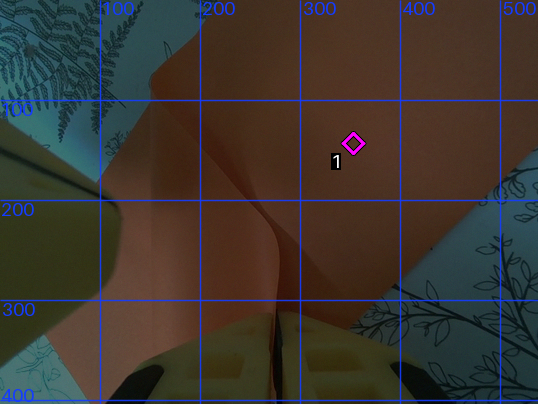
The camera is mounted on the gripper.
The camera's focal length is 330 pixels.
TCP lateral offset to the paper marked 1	0.8 inches to the right
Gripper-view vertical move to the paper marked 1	up
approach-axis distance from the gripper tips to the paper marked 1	0.7 inches
